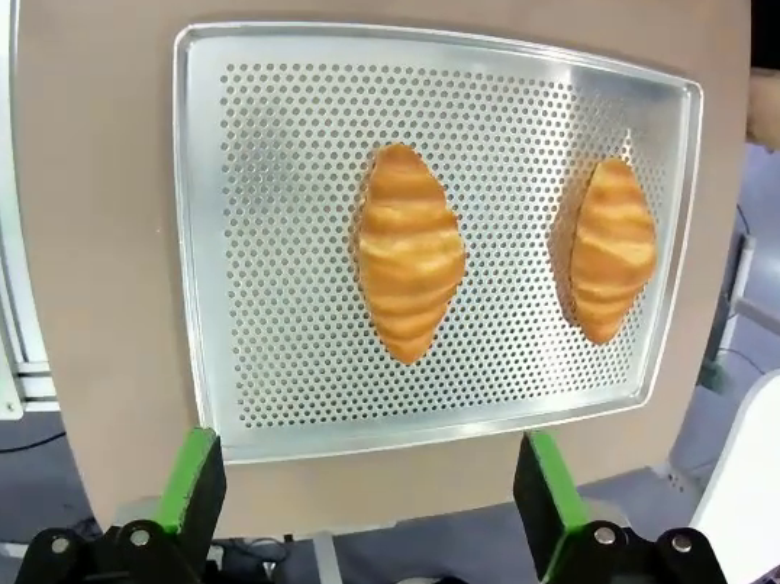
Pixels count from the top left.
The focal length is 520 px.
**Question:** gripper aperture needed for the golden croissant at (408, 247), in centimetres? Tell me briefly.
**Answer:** That'd be about 7 cm.

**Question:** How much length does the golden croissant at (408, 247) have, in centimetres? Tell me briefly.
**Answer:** Roughly 14 cm.

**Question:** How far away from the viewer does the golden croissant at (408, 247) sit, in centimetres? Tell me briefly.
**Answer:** Its depth is about 31 cm.

